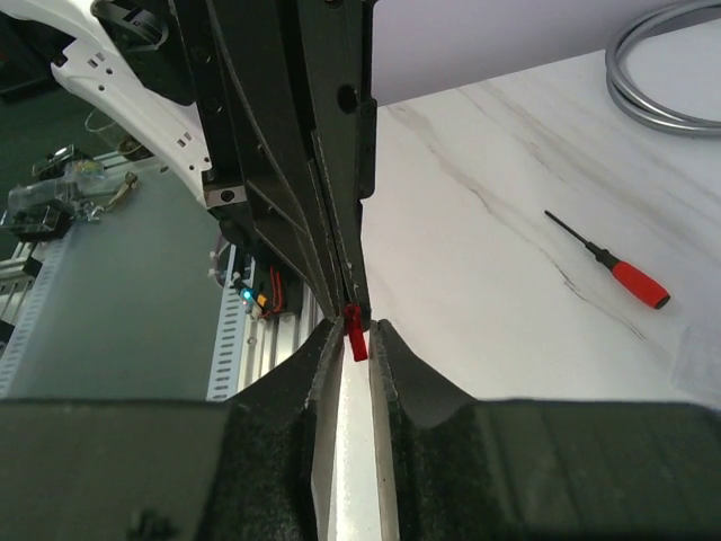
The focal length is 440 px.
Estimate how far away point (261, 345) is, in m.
0.55
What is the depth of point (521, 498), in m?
0.03
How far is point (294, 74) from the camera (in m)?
0.15
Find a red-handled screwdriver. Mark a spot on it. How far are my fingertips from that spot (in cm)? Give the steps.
Where the fingertips would meet: at (346, 326), depth ≈ 14.9 cm
Red-handled screwdriver: at (649, 292), depth ≈ 43.3 cm
Forward = object depth − fingertip depth = 43.3 − 14.9 = 28.4 cm
Right of the fingertips ≈ 28.8 cm
Down from the fingertips ≈ 0.1 cm
Total distance = √(forward² + right² + down²) = √(28.4² + 28.8² + 0.1²) = 40.4 cm
